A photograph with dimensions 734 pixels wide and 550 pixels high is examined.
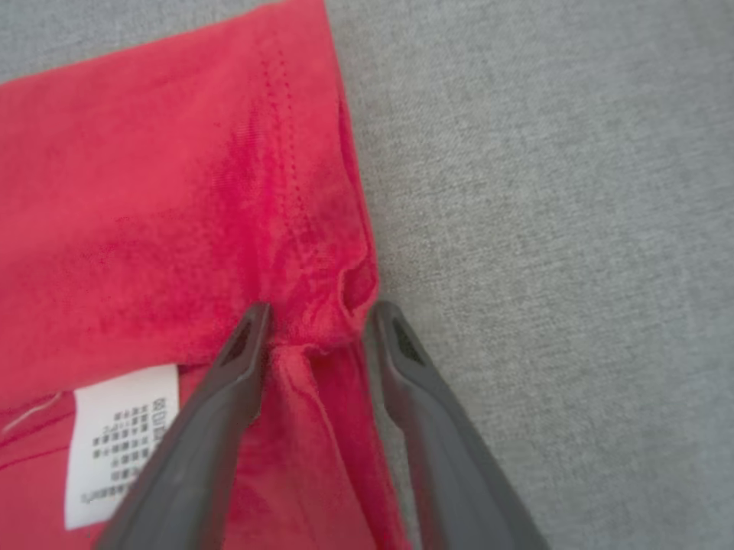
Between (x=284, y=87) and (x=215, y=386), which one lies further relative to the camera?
(x=284, y=87)

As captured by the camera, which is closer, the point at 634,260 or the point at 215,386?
the point at 215,386

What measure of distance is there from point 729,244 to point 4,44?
0.217 m

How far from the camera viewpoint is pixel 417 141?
101mm

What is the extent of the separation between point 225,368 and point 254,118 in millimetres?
65

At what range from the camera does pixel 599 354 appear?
0.307 ft

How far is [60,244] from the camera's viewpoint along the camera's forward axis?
94 millimetres

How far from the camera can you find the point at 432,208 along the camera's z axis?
0.323 feet

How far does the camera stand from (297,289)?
0.094 meters

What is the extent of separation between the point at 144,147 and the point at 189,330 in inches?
2.07

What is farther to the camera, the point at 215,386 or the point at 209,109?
the point at 209,109

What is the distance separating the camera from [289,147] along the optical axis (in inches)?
3.80

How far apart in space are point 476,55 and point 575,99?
0.092 ft

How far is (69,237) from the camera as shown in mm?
94

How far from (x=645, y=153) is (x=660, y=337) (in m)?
0.046

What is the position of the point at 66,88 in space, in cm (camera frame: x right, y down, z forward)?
(-8.7, -5.4, 10.2)

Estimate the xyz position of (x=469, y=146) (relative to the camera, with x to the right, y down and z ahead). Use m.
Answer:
(0.026, -0.033, 0.101)

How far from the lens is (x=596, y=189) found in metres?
0.099

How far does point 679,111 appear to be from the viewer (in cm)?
10.2

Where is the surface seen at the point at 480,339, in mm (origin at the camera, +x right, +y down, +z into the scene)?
(28, 16, 94)

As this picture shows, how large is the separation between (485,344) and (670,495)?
5.9 centimetres
